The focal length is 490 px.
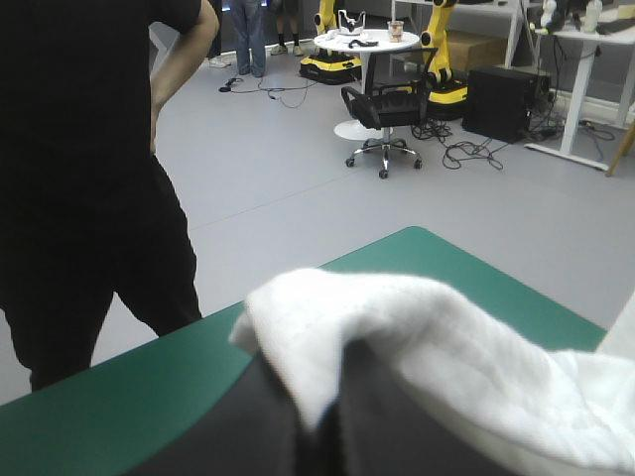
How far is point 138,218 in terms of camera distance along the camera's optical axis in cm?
94.0

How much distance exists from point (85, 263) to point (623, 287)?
2.151 metres

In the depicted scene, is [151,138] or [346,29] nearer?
[151,138]

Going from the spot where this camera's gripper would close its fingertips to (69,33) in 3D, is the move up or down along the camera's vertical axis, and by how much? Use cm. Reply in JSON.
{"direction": "up", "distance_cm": 27.2}

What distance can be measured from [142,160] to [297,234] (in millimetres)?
1779

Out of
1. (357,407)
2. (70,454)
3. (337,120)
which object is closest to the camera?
(357,407)

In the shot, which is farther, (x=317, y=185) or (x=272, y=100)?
(x=272, y=100)

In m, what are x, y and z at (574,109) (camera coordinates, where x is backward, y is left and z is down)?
(-3.188, -1.680, -0.671)

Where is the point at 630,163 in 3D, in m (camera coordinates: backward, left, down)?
(-3.234, -2.065, -0.330)

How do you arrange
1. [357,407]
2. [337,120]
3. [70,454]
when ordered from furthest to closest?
[337,120]
[70,454]
[357,407]

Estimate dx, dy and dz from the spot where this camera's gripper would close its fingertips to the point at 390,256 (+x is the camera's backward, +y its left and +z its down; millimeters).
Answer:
(-935, -164, 61)

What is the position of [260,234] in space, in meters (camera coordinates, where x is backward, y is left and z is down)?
(-2.649, 0.288, 0.114)

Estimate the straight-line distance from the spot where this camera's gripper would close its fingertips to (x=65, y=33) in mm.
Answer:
684

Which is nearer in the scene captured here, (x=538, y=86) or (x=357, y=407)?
(x=357, y=407)

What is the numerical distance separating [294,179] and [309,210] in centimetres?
43.2

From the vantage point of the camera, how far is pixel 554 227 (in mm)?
2579

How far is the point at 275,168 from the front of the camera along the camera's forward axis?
11.187ft

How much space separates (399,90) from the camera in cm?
318.4

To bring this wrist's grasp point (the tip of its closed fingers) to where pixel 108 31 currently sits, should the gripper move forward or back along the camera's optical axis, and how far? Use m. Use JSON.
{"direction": "forward", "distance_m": 0.577}

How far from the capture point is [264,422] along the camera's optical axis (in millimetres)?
71

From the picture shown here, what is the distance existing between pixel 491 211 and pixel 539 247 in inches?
15.24

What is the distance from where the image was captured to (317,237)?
2596 millimetres

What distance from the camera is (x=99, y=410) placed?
741 mm

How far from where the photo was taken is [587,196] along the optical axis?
9.370 ft

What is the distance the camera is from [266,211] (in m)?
2.864

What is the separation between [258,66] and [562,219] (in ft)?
12.413

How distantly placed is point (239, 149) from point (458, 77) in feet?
6.559
